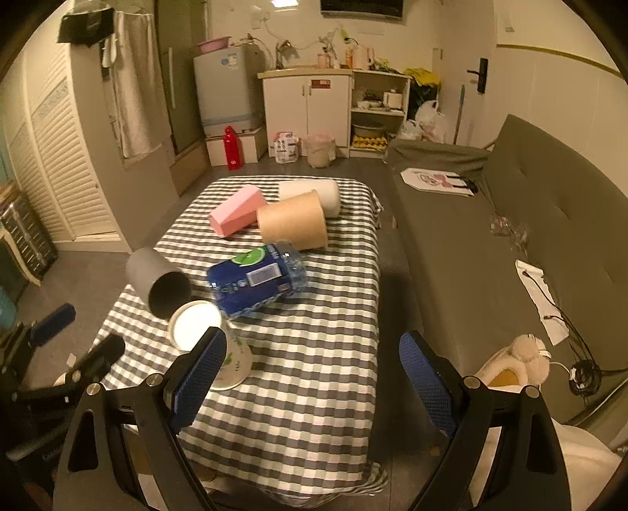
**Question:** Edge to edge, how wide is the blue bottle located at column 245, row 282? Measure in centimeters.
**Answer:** 6.3 centimetres

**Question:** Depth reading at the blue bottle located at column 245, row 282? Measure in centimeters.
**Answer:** 25.3 centimetres

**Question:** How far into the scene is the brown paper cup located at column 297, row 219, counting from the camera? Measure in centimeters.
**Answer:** 31.6 centimetres

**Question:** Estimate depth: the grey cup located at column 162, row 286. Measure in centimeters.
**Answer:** 30.1 centimetres

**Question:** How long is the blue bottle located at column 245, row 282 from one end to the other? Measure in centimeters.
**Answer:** 10.5 centimetres

